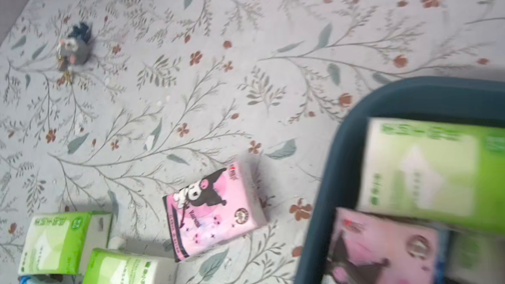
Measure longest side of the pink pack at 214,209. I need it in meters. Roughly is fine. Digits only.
0.07
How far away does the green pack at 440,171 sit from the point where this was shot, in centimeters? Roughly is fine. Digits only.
15
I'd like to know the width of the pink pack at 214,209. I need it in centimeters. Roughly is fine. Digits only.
5
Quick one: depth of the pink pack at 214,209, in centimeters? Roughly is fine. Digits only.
22
